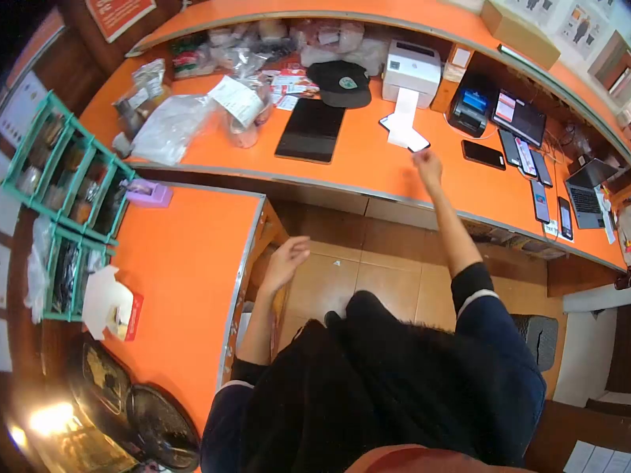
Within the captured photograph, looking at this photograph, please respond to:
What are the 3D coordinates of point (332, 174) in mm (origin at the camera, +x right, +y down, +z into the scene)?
(45, -170, 646)

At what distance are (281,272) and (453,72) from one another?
73.3 centimetres

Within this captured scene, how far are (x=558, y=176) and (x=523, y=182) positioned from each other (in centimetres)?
27.0

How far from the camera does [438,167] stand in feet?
1.54

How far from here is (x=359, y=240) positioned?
4.949 feet

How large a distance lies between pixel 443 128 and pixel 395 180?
0.29m

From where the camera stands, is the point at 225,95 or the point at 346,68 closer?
the point at 225,95

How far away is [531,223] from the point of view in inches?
21.42

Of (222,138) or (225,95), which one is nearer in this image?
(225,95)

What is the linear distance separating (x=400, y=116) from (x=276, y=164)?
0.40 m

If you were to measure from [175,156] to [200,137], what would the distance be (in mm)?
102

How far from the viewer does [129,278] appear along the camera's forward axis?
67.2 cm

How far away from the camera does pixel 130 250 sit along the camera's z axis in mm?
704

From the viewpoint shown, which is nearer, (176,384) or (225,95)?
(225,95)

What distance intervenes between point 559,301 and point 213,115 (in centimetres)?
250.2

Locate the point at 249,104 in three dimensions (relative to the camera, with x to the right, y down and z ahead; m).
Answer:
(-0.178, -0.338, 0.543)

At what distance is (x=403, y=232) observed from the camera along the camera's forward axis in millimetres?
1342

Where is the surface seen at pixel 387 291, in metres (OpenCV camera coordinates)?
(0.436, 0.337, 1.399)

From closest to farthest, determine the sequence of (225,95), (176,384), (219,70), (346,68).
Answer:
1. (225,95)
2. (176,384)
3. (346,68)
4. (219,70)

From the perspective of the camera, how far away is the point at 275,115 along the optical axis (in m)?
0.69

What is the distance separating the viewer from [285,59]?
771 mm

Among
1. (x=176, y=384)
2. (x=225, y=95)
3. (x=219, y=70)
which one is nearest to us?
(x=225, y=95)

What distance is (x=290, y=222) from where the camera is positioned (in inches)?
61.71
